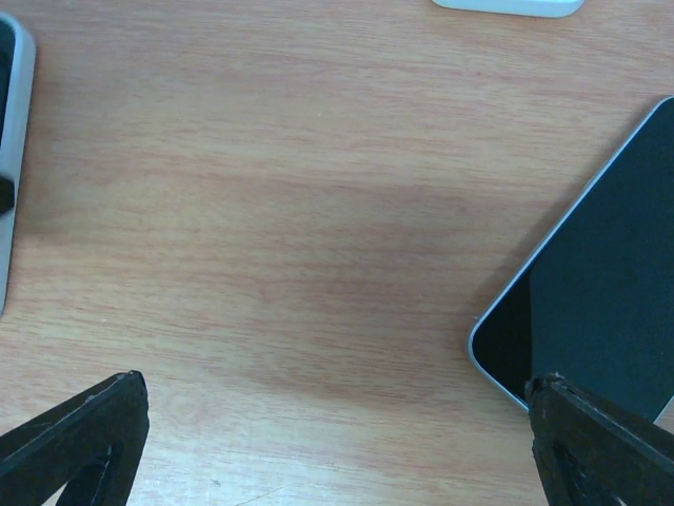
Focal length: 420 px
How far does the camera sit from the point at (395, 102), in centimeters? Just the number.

18.8

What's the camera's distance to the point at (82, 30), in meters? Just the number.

0.206

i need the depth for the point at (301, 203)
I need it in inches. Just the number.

7.2

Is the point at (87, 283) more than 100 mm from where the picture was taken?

yes

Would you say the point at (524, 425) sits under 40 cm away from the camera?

yes

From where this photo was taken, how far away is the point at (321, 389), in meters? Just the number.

0.168

